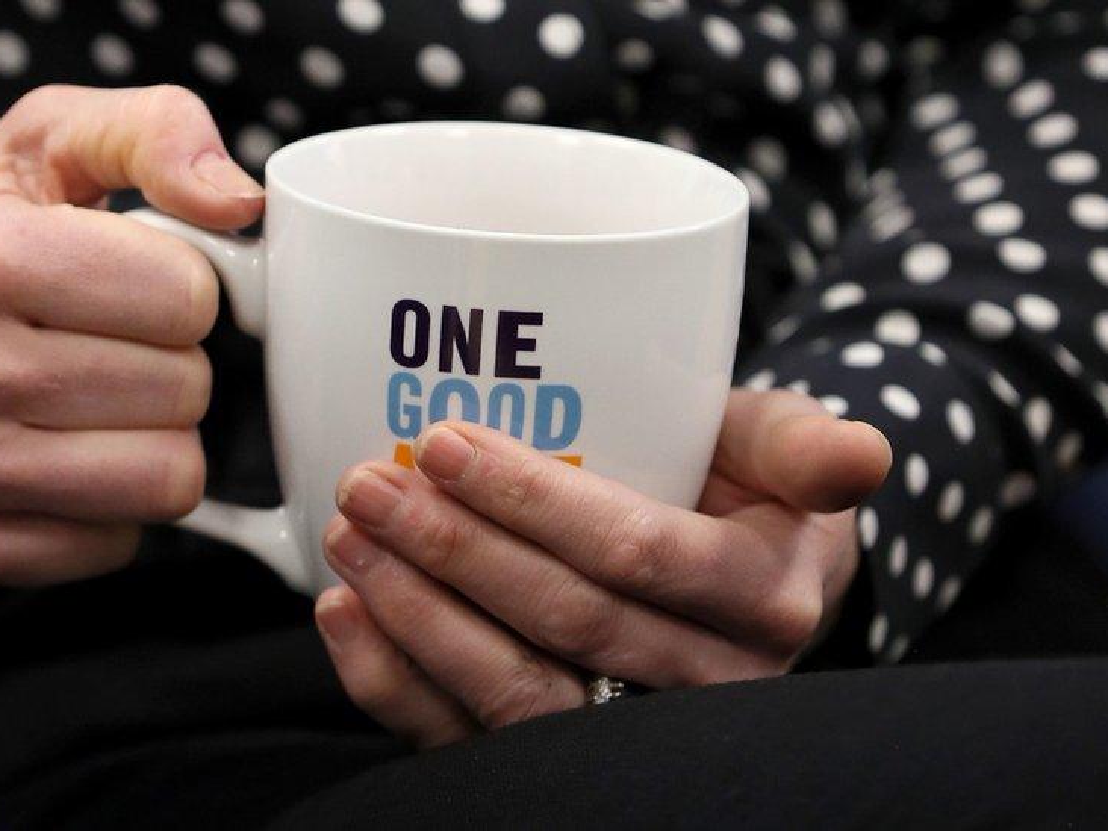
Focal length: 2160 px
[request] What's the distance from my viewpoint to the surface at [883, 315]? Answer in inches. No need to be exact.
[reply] 23 inches
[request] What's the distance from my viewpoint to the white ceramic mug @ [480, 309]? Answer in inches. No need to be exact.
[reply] 16 inches
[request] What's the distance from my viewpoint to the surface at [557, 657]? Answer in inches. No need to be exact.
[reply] 18 inches
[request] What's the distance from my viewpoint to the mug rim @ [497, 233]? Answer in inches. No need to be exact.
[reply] 16 inches
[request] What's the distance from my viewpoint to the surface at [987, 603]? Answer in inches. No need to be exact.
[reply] 22 inches
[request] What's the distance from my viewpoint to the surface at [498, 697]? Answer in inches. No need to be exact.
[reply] 18 inches
